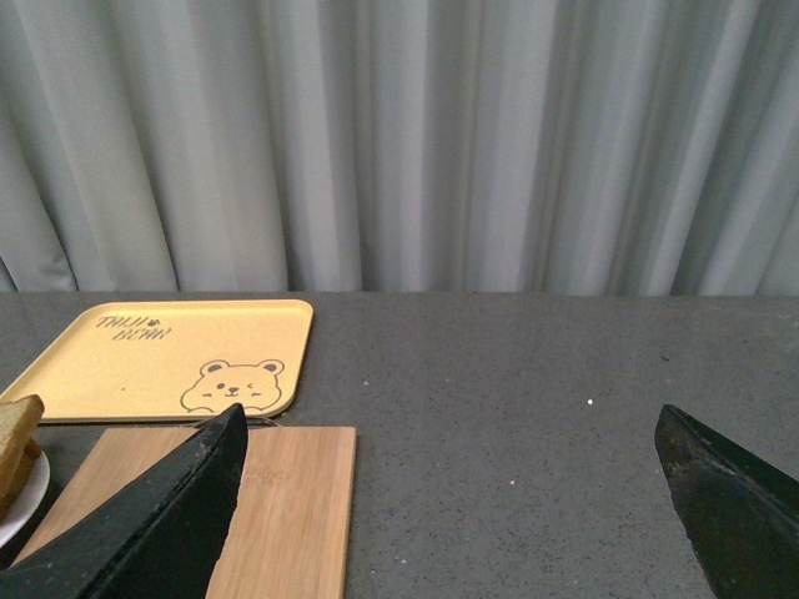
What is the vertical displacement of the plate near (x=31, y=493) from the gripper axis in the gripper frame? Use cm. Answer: 26.1 cm down
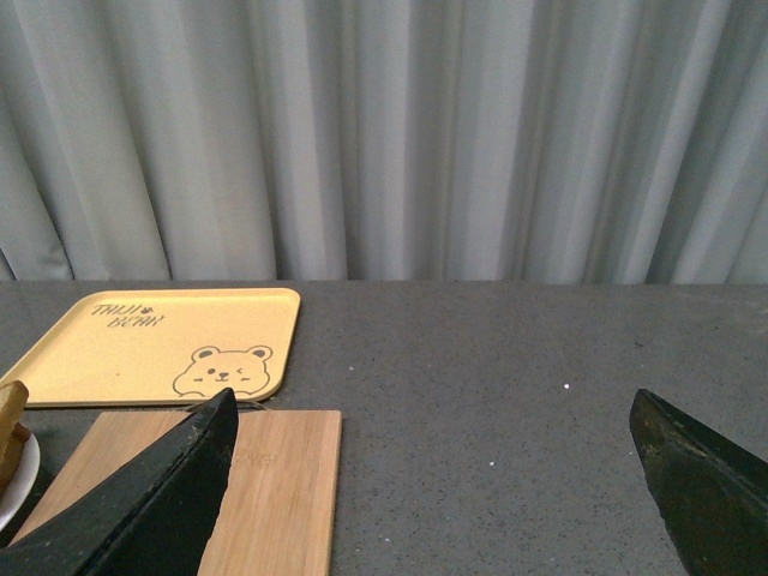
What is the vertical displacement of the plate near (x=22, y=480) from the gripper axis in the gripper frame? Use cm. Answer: 25.8 cm down
